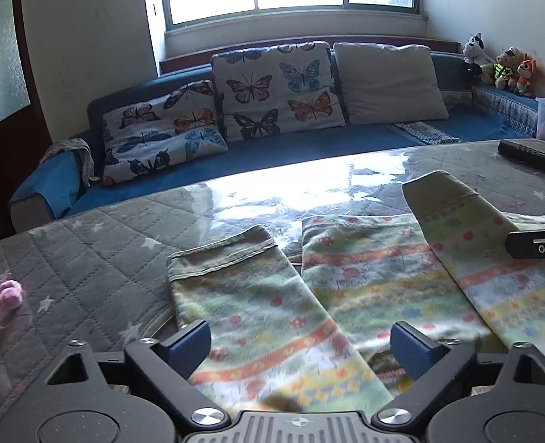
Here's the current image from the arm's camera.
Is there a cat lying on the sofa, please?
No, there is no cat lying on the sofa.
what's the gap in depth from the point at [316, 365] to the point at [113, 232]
around 0.174 metres
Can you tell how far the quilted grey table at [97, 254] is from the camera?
around 0.326 metres
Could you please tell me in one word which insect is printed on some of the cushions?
Butterfly
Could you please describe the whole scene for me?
Pieces of patterned cloth lie on a shiny, patterned grey surface, with black gripper parts in the foreground. Behind the surface is a blue sofa with several cushions and some soft toys at its right end. A window is partly visible above the sofa.
